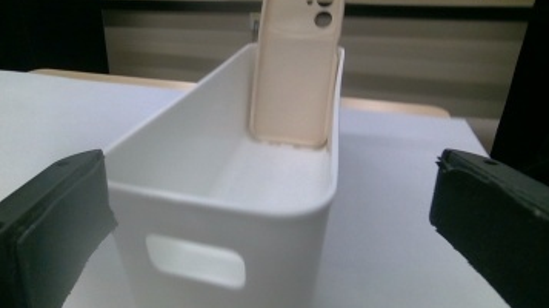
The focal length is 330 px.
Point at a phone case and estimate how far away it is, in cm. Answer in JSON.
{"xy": [302, 17], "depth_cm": 34.1}
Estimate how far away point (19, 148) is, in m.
0.356
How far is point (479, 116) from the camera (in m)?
1.402
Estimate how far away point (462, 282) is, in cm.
20.2
